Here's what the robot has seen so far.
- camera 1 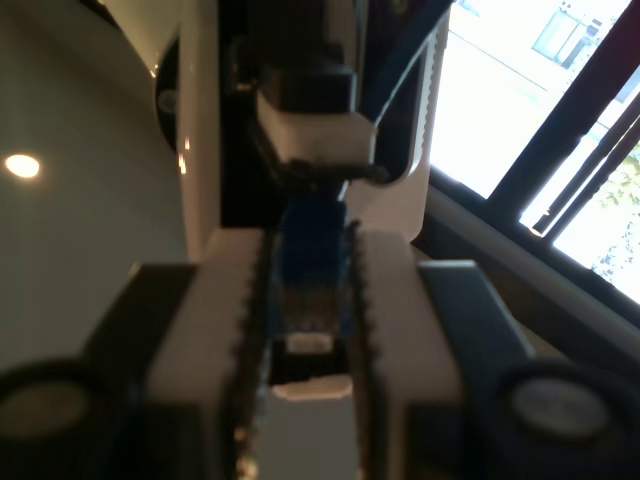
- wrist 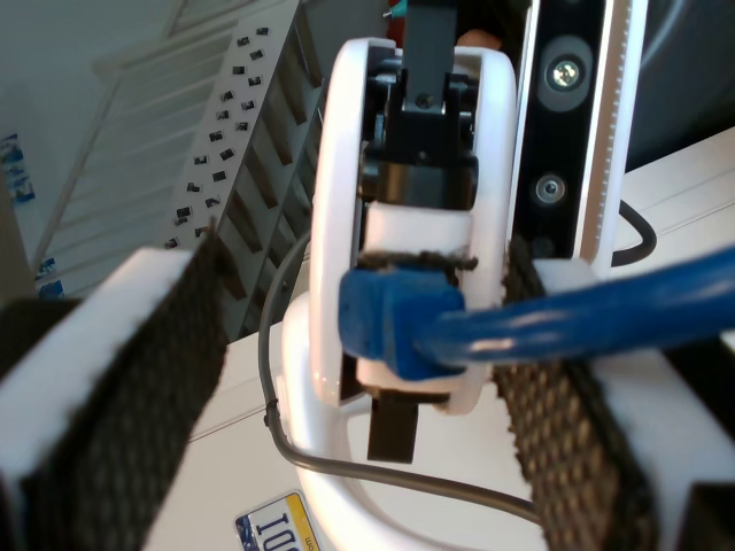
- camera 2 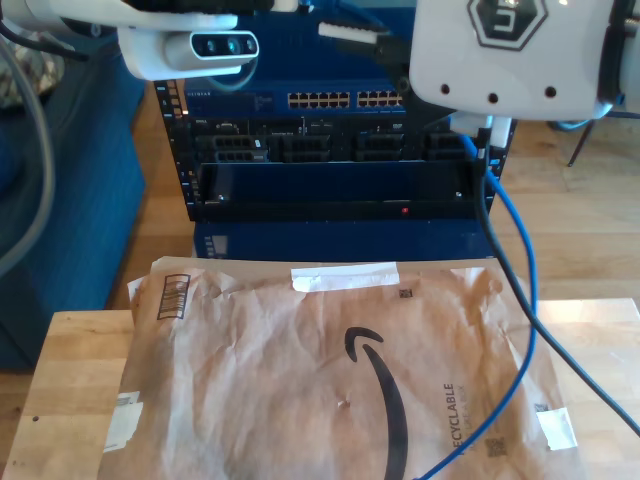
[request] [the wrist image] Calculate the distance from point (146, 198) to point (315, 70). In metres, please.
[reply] They're about 1.15 meters apart.
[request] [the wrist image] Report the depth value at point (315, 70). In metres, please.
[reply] Around 3.63 meters.
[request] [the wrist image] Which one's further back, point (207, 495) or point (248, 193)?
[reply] That would be point (248, 193).
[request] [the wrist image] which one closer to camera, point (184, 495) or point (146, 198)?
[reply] Point (184, 495) is closer.
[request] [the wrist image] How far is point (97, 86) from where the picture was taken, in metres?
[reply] Estimated at 3.04 meters.
